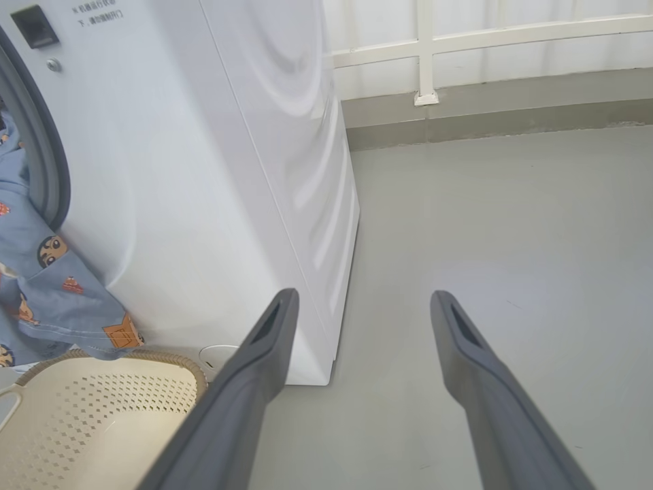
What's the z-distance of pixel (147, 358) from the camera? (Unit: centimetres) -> 40 centimetres from the camera.
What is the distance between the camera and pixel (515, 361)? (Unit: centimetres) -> That's 41 centimetres.
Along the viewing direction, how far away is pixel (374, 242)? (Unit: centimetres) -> That's 66 centimetres.
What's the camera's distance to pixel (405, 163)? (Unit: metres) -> It's about 0.87 metres away.
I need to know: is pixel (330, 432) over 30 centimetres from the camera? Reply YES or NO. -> YES
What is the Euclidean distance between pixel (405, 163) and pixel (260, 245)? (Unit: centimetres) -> Around 68 centimetres.
